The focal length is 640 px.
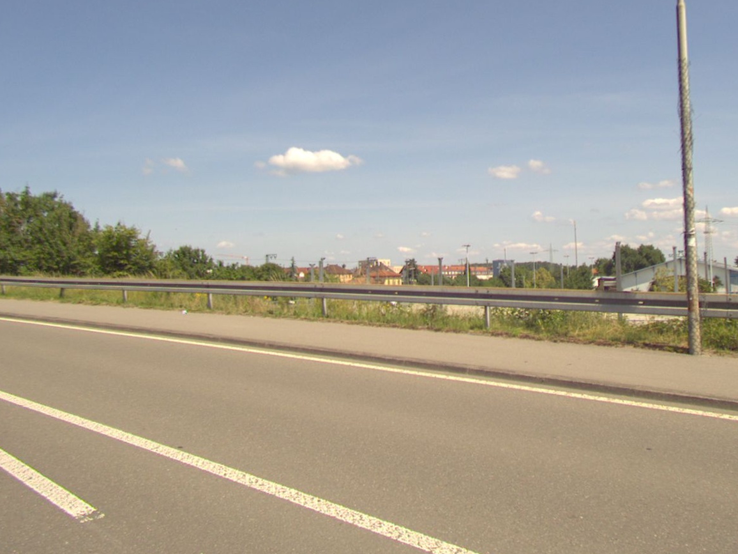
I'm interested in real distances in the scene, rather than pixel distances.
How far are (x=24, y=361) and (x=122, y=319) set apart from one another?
5797mm

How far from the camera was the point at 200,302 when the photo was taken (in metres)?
16.7

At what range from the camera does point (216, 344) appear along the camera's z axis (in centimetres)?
1096

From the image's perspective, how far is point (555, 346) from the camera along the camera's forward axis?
29.7ft

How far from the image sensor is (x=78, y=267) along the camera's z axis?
27750 millimetres

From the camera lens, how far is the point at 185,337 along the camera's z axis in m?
11.5

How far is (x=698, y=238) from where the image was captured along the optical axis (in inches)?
303

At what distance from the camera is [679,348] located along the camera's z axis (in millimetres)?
8094

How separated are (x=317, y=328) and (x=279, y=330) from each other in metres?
0.72

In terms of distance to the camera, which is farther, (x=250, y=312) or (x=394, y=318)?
(x=250, y=312)

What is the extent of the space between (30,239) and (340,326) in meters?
25.5

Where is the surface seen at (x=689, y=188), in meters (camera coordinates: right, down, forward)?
(4.15, -1.10, 7.80)

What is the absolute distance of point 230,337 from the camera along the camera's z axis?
11.4m

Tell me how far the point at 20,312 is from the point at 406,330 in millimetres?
12638

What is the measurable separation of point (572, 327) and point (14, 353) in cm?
889

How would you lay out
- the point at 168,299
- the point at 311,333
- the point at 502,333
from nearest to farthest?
the point at 502,333 → the point at 311,333 → the point at 168,299

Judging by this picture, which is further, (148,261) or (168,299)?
(148,261)

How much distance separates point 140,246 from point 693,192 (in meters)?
20.2

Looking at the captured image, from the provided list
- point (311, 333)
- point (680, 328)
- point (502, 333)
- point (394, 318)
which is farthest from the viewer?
point (394, 318)

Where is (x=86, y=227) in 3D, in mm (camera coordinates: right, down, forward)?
(-12399, -2194, 29766)

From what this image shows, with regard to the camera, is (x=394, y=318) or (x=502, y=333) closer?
(x=502, y=333)

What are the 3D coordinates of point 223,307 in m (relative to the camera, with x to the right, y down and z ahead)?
(-3.57, 0.72, 16.52)

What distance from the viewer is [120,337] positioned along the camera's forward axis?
12.9m
